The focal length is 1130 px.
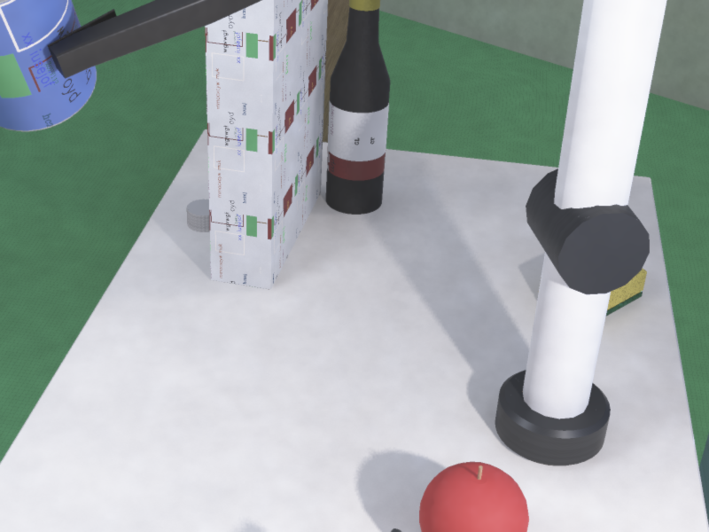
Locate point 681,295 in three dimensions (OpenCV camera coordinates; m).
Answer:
(0.700, 0.064, 2.427)

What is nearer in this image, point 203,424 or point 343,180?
point 203,424

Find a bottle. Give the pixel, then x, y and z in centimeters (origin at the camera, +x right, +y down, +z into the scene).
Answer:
(358, 116), at (0.4, -14.8, 111.9)

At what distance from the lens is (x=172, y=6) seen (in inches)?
24.80

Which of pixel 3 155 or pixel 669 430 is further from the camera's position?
pixel 3 155

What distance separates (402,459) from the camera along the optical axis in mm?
861

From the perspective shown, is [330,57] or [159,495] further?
[330,57]

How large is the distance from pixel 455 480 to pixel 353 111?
476 mm

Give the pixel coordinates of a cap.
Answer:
(198,215)

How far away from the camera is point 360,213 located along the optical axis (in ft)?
3.865

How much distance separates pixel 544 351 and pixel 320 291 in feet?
0.922

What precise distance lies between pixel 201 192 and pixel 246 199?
20.9 cm

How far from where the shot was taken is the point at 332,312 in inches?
40.30

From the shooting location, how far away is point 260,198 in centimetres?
100.1

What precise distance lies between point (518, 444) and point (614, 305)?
23.3 centimetres

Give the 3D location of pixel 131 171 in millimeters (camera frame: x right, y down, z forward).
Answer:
(-549, -232, 2786)

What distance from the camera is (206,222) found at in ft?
3.697

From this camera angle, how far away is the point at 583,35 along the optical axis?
71.5cm

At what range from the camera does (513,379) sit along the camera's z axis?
0.895 metres
